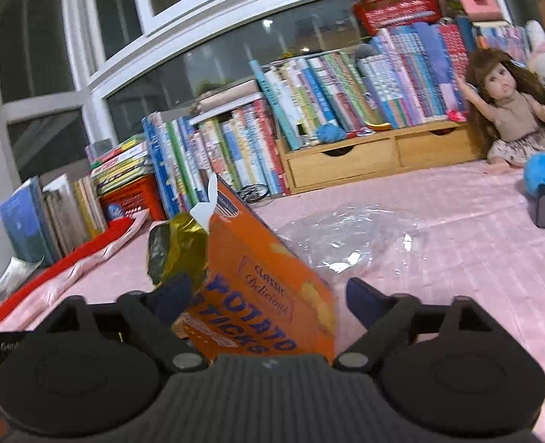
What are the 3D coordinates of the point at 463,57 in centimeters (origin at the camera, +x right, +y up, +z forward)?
(43.1, 36.4, 45.3)

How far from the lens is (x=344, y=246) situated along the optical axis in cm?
27.6

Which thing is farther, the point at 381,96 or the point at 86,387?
the point at 381,96

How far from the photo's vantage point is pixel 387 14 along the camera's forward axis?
49.4 cm

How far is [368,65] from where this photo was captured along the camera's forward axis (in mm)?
528

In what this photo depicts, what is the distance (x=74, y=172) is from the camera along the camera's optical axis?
86.5 centimetres

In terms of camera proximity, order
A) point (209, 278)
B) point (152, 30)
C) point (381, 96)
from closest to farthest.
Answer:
point (209, 278) < point (381, 96) < point (152, 30)

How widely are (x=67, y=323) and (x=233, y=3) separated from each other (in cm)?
91.2

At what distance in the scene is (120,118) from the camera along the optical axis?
3.357 feet

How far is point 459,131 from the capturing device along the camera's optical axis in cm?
50.3

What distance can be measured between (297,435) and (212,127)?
0.728 m

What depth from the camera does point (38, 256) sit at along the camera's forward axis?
1.778 feet

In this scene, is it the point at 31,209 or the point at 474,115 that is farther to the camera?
the point at 31,209

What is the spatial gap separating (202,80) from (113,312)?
1.010 m

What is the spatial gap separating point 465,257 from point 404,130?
39.3 cm

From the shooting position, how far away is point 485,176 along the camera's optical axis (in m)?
0.386

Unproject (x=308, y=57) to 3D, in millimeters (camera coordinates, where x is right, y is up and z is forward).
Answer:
(88, 392, 600)

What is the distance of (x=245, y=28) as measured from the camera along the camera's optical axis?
0.768 metres

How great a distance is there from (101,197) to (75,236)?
0.556 ft

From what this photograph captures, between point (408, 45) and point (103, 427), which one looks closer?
point (103, 427)

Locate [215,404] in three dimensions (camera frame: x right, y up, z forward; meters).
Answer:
(-0.010, -0.034, 0.044)

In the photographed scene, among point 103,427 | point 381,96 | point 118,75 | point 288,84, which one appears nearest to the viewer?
point 103,427

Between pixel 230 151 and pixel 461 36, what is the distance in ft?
2.138
